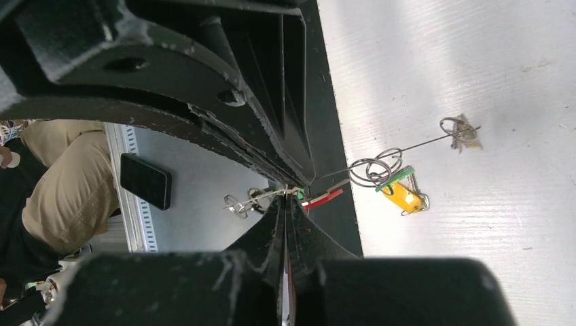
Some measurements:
Prompt: camera to point 425,106 distance pls
(in mm)
Response: 316

Prompt: depth check: point 13,174 vs point 265,24, which is farther
Response: point 13,174

Prompt: What's the distance to point 452,66 from the camera position? (in mm)
Response: 298

Prompt: Which has more distance from the camera: point 51,130 or point 231,19?
Response: point 51,130

Prompt: Could you estimate how far point 234,147 is from the camera? (in mm)
Response: 120

